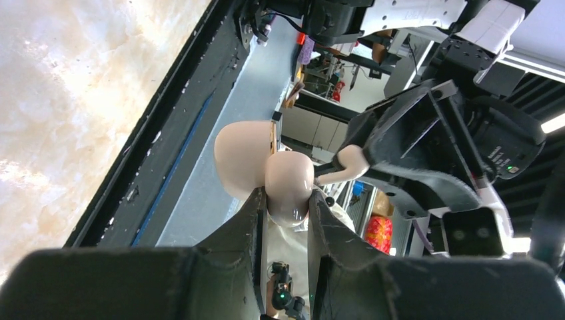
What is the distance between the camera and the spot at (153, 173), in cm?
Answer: 31.0 cm
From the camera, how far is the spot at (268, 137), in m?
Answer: 0.134 m
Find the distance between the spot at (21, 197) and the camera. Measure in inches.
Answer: 6.7 in
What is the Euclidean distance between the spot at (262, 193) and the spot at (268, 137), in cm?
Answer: 2.6 cm
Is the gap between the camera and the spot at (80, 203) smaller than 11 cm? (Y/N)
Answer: N
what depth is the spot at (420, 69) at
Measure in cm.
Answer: 94.8 cm
